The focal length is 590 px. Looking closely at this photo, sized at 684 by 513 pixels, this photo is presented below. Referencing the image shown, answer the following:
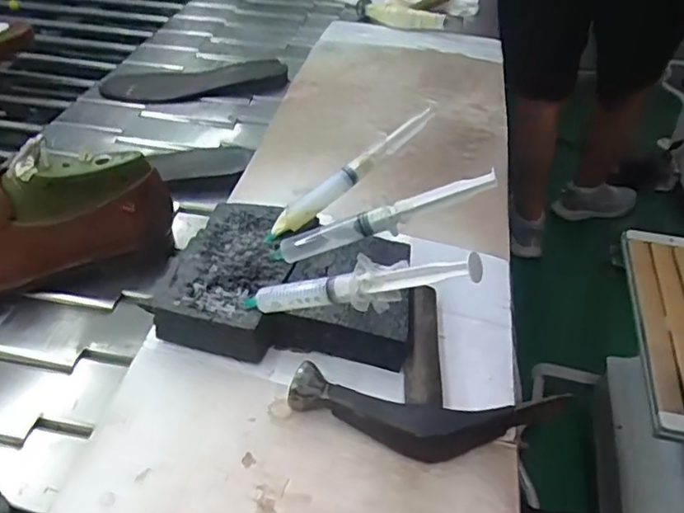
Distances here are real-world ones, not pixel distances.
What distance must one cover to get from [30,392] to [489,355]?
336 mm

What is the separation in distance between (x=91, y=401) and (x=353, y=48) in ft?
1.882

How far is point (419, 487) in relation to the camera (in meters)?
0.335

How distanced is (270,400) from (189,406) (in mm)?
50

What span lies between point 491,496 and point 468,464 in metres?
0.021

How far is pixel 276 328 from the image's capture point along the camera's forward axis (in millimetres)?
390

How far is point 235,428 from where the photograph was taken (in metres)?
0.358

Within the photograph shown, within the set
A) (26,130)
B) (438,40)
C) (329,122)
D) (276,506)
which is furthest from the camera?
(438,40)

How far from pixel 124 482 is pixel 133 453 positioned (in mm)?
17

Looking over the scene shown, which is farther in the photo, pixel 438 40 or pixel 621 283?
pixel 621 283

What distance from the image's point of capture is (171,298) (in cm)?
38.9

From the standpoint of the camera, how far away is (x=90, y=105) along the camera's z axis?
2.542 ft

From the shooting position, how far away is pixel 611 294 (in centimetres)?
159.1

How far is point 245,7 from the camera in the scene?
110.7cm

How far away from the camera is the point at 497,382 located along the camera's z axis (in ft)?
1.300

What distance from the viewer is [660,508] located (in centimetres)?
91.2

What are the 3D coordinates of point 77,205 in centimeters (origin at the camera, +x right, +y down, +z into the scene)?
(-21.8, -4.2, 48.7)

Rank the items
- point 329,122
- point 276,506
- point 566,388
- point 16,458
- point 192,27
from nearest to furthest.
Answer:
point 276,506 < point 16,458 < point 329,122 < point 192,27 < point 566,388

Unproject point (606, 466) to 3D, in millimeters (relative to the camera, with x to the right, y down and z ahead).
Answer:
(513, 406, 1146)

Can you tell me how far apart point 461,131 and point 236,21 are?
611mm

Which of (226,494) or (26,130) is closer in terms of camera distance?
(226,494)

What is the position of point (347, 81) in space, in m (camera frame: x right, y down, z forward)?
(0.006, -0.208, 0.704)

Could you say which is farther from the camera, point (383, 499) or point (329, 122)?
point (329, 122)
